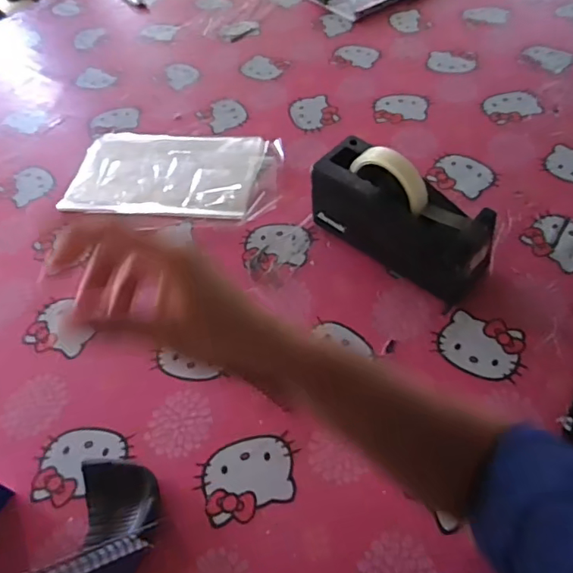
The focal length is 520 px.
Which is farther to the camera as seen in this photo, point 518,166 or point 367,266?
point 518,166

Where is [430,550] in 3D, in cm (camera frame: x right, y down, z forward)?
(11.8, 21.5, 42.3)

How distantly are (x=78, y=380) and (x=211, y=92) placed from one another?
52.7 cm

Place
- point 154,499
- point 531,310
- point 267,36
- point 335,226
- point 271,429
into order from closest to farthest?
point 154,499, point 271,429, point 531,310, point 335,226, point 267,36

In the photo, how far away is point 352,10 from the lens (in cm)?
95.2

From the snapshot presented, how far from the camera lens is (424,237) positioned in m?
0.534

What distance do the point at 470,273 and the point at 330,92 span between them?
0.421m

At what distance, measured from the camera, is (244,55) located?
912mm

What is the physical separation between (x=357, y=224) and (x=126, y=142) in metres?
0.400

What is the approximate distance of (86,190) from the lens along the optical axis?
720 mm

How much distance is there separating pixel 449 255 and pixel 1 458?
47.6cm

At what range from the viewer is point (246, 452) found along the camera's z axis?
485mm

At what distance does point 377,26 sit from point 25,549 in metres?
0.936

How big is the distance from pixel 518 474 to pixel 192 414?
12.20 inches

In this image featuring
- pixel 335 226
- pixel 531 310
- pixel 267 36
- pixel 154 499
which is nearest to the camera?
pixel 154 499

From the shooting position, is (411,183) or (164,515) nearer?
(164,515)

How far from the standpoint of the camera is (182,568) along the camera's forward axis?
1.405ft

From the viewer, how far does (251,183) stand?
0.694 meters

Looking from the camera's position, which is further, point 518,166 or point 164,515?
point 518,166

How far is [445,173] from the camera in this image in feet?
2.254

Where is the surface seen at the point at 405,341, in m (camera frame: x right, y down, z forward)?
(0.124, 0.057, 0.540)

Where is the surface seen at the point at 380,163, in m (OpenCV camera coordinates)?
(0.098, -0.128, 0.539)

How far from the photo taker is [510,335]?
537 mm
